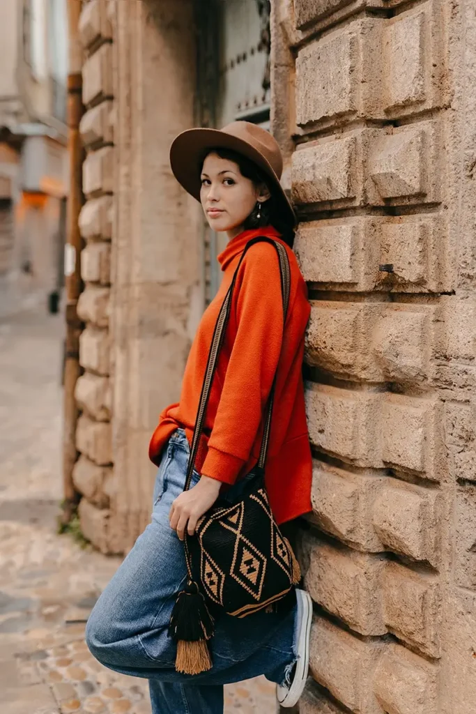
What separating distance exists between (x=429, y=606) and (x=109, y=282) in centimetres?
333

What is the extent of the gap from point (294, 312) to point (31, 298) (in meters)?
19.4

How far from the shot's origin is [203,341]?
7.71 feet

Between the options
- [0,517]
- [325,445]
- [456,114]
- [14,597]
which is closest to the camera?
[456,114]

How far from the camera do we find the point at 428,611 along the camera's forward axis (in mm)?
2146

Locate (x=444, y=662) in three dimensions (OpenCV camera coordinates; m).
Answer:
(0.52, 0.77, 2.12)

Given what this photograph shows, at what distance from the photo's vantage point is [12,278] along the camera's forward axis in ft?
67.9

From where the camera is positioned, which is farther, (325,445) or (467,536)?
(325,445)

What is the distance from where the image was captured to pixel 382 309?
228 centimetres

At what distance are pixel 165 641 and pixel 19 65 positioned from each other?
19.6 metres

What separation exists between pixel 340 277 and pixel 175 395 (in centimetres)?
269

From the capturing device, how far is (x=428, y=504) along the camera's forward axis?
213 centimetres

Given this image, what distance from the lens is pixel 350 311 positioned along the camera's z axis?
7.57 ft

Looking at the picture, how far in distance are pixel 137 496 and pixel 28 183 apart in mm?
16749

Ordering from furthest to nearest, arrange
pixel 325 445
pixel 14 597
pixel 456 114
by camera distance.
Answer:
pixel 14 597
pixel 325 445
pixel 456 114

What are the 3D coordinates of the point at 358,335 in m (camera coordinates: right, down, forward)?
(0.33, -0.06, 2.28)

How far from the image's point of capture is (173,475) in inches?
96.0

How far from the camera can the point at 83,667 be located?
142 inches

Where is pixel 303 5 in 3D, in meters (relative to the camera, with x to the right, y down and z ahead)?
(0.19, -1.03, 2.47)

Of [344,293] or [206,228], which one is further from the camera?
[206,228]

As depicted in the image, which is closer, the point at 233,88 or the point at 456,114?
the point at 456,114

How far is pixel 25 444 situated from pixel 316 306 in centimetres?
622

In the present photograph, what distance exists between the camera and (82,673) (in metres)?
3.55
